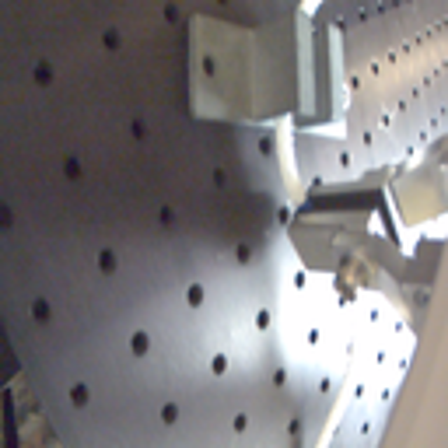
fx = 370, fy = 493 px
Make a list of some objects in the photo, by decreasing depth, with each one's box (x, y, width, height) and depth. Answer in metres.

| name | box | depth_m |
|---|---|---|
| white metal bracket | [189, 10, 154, 120] | 0.128 |
| perforated metal board | [0, 0, 448, 448] | 0.123 |

